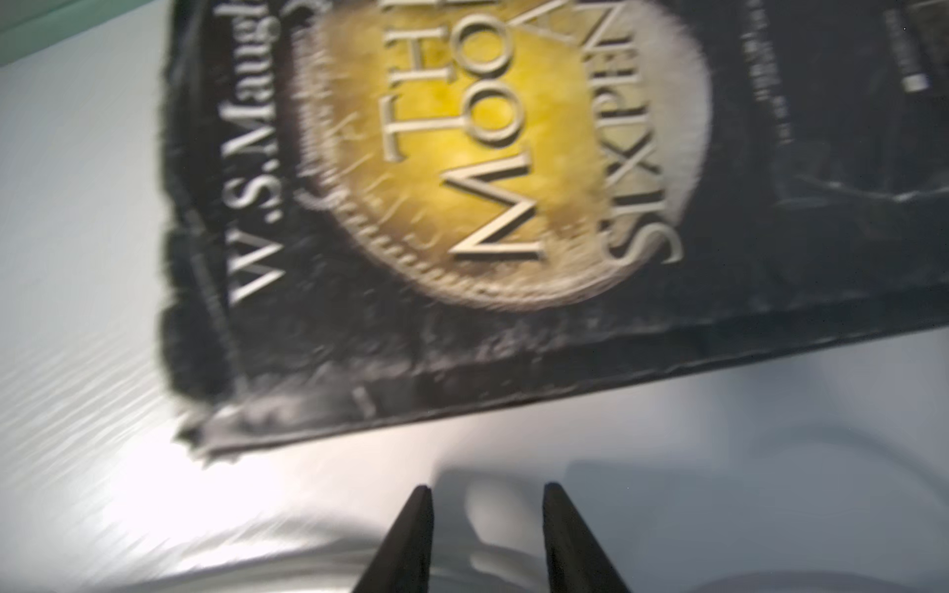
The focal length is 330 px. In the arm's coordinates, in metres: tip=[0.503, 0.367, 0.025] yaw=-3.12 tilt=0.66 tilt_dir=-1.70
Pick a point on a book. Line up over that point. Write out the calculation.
Book: at (462, 205)
Where the gripper would land: (479, 491)
Offset right in the image ≈ -0.006 m
Offset up in the image ≈ 0.075 m
Image right, in the arm's axes = (cos(yaw), sin(yaw)) = (cos(-3.12), sin(-3.12)) = (-1.000, -0.022)
Image up, in the arm's axes = (-sin(yaw), cos(yaw)) = (0.022, -1.000)
Move = offset right * image right + offset up * image up = -0.006 * (-1.000, -0.022) + 0.075 * (0.022, -1.000) = (0.008, -0.075) m
New position = tip + move = (0.503, 0.367) + (0.008, -0.075) = (0.511, 0.292) m
Distance to move = sqrt(0.008^2 + (-0.075)^2) = 0.075 m
Lined up to begin with (within 0.02 m)? 0.075 >= 0.02, so no
